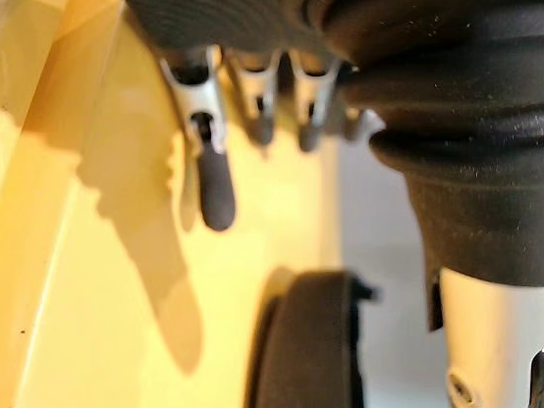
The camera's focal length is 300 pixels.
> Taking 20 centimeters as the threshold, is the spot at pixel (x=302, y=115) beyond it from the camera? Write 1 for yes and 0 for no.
0
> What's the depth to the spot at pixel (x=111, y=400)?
That's 8.7 centimeters.
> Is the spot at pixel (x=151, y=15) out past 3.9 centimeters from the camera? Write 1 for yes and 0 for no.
1
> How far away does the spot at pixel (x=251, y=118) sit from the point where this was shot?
I'd say 15.1 centimeters.
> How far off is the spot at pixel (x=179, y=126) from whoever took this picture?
11.6 centimeters.
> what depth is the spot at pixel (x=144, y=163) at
Roughly 10.0 centimeters from the viewpoint.
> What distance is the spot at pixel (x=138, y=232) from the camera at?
Looks like 9.7 centimeters.
